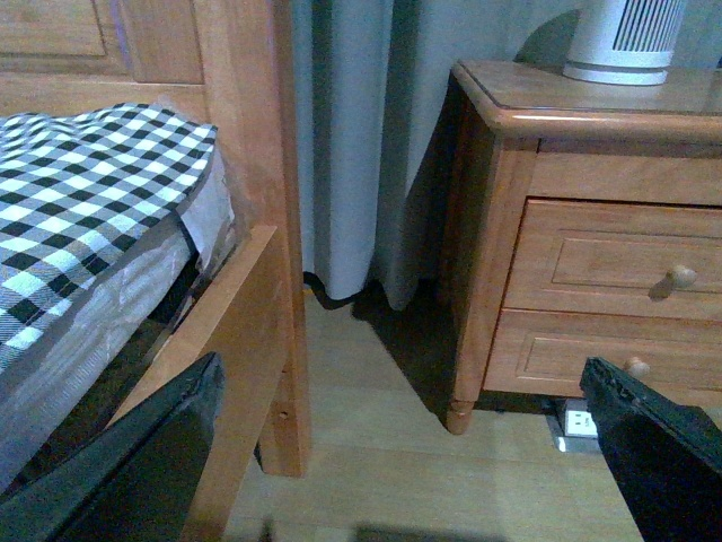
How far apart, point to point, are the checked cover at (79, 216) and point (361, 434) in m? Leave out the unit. 0.562
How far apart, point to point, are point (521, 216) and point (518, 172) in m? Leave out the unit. 0.049
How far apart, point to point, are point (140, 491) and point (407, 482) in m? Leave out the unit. 0.627
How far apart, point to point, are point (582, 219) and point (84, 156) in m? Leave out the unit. 0.457
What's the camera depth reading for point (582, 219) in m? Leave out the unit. 0.478
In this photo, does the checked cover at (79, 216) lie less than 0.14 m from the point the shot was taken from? no
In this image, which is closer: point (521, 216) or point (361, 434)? point (521, 216)
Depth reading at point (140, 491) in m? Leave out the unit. 0.072
